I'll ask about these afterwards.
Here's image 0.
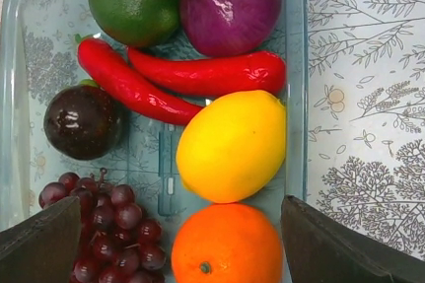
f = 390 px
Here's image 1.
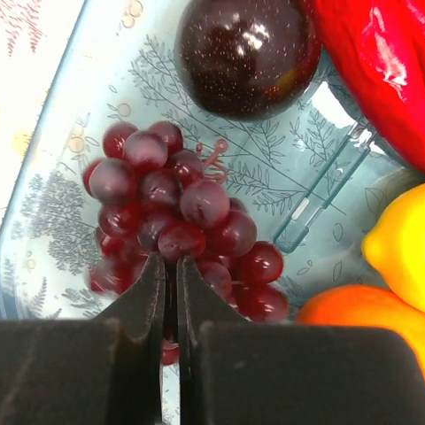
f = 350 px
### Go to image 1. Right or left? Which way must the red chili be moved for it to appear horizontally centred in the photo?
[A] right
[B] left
[B] left

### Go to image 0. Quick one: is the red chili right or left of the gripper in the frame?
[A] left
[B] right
[A] left

